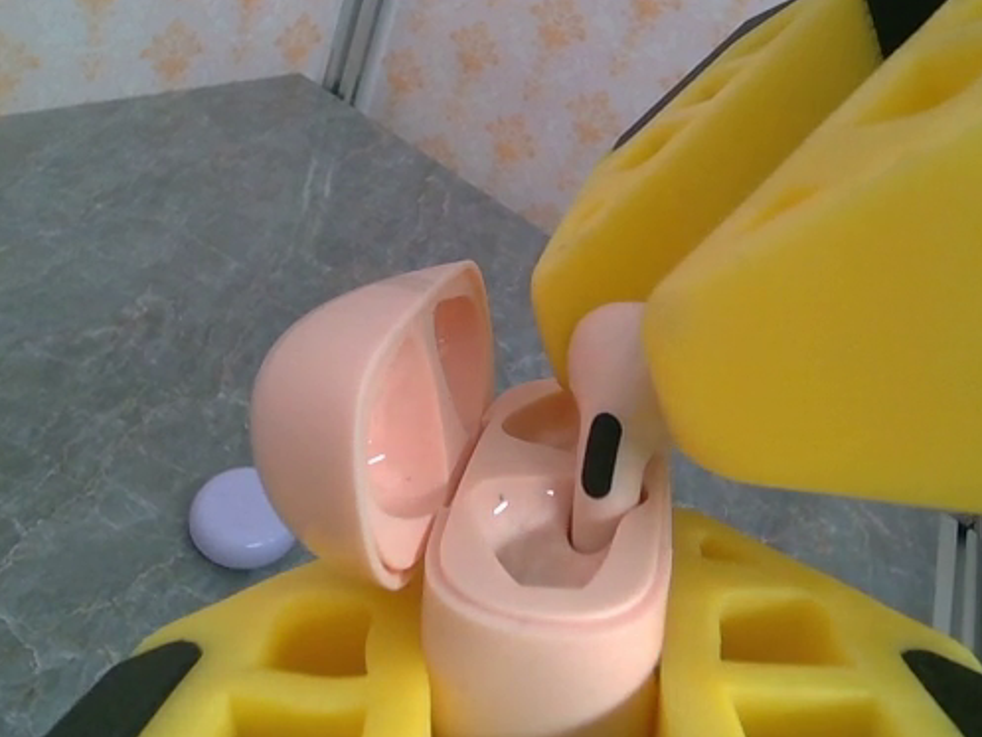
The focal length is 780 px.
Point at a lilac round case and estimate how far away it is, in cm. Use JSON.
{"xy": [240, 516], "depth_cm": 34.5}
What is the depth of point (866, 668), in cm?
5.9
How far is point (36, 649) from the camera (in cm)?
29.1
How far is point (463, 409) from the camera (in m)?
0.087
